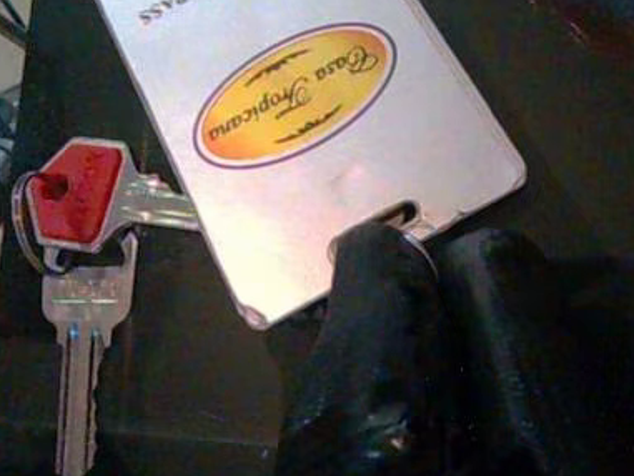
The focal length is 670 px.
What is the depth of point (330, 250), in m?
0.113
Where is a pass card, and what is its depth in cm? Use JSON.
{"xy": [302, 77], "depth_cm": 12.5}
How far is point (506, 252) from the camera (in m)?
0.086
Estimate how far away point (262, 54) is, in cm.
12.8
